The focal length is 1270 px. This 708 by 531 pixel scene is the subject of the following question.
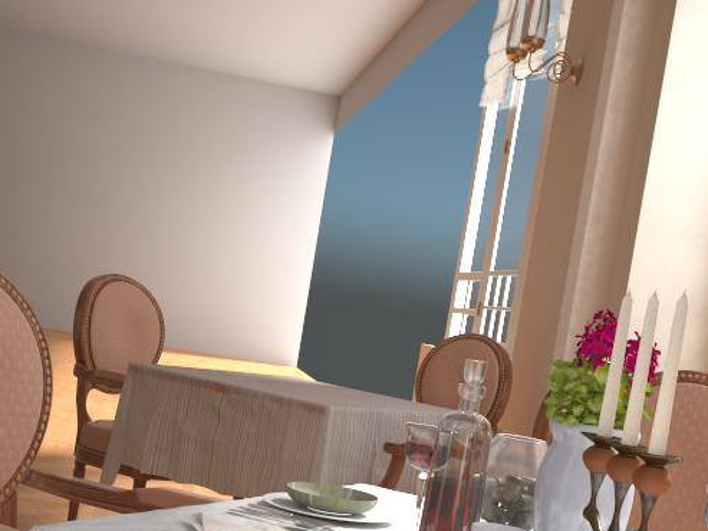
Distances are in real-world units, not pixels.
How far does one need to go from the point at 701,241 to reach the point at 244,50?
1293cm

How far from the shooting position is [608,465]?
46.8 inches

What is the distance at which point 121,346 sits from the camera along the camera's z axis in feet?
14.6

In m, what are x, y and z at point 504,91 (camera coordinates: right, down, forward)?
(0.93, -1.06, 7.89)

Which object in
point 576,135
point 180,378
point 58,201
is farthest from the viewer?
point 58,201

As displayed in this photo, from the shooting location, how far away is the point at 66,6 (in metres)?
15.9

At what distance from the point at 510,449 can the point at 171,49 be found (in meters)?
16.6

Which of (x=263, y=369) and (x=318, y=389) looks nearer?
(x=318, y=389)

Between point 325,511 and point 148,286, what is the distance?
17157mm

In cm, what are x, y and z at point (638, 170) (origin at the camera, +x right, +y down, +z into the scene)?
(98, -33, 437)

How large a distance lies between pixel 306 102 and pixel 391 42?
4.52 m

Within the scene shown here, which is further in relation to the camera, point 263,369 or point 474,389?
point 263,369

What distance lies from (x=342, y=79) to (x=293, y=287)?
3176mm

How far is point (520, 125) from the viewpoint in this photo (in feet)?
24.9

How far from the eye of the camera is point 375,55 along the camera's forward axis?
1549 cm

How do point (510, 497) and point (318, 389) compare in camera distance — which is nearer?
point (510, 497)

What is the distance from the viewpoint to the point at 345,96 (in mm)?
18193

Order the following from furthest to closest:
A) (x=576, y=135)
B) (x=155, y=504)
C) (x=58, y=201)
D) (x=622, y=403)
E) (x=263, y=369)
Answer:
(x=58, y=201) → (x=263, y=369) → (x=576, y=135) → (x=155, y=504) → (x=622, y=403)

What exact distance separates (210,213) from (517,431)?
14.2 m

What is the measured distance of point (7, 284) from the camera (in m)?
1.94

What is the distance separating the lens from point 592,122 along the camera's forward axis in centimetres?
449

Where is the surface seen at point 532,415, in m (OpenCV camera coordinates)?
(0.65, 0.54, 4.57)

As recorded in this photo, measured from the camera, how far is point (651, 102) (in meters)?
4.37
